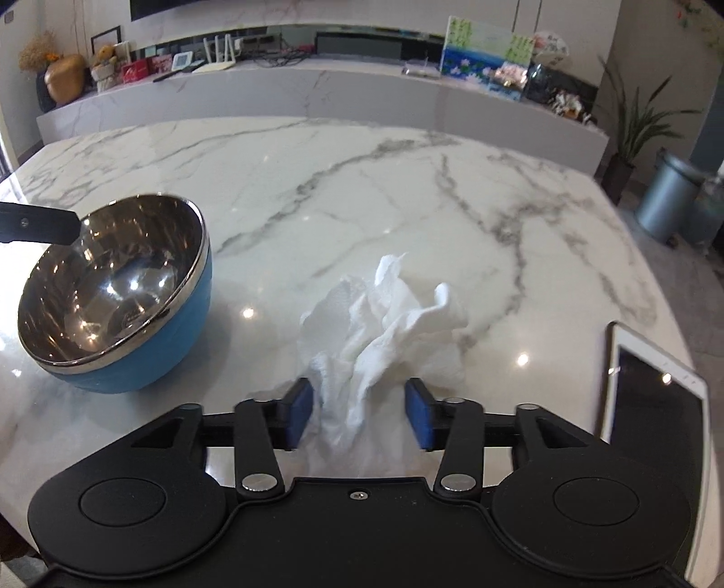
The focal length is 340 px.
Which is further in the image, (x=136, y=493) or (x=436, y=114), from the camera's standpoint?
(x=436, y=114)

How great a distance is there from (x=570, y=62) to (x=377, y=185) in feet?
4.903

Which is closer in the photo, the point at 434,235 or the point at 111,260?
the point at 111,260

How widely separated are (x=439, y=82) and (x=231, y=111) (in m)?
0.913

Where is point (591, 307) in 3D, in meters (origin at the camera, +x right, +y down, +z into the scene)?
(0.202, 0.002, 0.246)

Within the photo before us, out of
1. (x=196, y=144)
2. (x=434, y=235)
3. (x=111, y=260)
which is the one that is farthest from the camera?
(x=196, y=144)

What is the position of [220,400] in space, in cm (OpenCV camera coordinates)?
(-8.1, 5.5, 17.8)

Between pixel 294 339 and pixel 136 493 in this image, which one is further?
pixel 294 339

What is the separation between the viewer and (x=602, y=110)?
44.24 inches

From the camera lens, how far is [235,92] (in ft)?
3.959

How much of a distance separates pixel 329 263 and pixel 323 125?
0.298 m

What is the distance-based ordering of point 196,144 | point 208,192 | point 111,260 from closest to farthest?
point 111,260, point 208,192, point 196,144

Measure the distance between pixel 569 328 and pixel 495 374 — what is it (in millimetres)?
87

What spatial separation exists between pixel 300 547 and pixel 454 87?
4.677 ft

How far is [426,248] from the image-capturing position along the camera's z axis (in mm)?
273

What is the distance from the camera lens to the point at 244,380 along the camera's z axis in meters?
0.188

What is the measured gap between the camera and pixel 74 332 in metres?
0.155

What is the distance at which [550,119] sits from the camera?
3.527 ft

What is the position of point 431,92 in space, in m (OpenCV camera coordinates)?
(0.281, -0.836, 1.126)

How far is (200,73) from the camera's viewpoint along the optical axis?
1.135 meters

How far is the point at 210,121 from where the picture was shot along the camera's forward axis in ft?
1.489

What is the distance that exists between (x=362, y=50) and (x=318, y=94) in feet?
1.274

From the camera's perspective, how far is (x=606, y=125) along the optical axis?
116.8 centimetres
